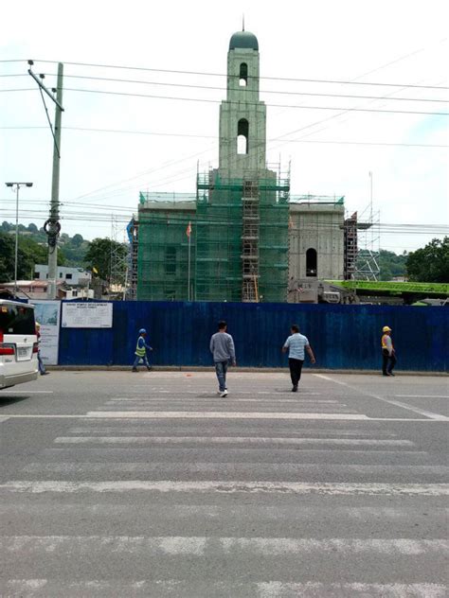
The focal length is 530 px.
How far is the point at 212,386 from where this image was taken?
1373cm

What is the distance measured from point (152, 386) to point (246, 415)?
16.1 feet

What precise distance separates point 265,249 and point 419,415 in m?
35.7

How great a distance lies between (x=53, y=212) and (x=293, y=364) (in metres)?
13.0

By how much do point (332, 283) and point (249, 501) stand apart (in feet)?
137

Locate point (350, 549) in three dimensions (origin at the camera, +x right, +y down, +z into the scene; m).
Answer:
(0.96, 1.91, 4.07)

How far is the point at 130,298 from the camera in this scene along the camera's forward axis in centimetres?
5478

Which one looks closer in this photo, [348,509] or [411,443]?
[348,509]

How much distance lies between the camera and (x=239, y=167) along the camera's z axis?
164ft

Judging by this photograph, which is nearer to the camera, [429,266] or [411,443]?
[411,443]

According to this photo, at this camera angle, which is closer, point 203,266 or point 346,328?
point 346,328

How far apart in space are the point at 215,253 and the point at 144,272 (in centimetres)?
645

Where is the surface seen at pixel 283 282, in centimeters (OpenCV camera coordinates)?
(498, -139, 4494)

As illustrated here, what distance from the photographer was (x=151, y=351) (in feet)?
62.3

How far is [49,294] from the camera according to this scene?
21391 mm

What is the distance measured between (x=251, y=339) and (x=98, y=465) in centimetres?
1319

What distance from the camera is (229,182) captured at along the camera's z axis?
46406 millimetres

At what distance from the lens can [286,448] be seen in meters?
7.03

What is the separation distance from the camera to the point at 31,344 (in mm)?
11016

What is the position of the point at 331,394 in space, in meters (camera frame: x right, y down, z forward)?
(2.53, 2.26, 12.67)

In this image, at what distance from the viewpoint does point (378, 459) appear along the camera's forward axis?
6.61 meters

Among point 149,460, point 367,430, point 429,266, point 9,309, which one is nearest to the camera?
point 149,460

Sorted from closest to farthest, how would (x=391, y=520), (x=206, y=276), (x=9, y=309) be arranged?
1. (x=391, y=520)
2. (x=9, y=309)
3. (x=206, y=276)
